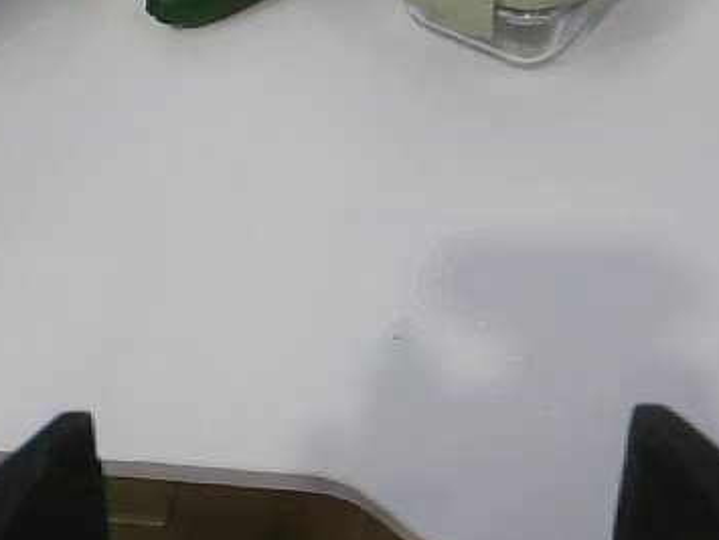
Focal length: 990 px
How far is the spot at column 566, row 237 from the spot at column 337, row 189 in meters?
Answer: Roughly 0.102 metres in a straight line.
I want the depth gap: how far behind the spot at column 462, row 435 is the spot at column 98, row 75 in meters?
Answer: About 0.131 metres further away.
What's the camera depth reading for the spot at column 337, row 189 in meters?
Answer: Around 0.438 metres.
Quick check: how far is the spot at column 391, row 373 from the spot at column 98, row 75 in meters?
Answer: 0.227 metres
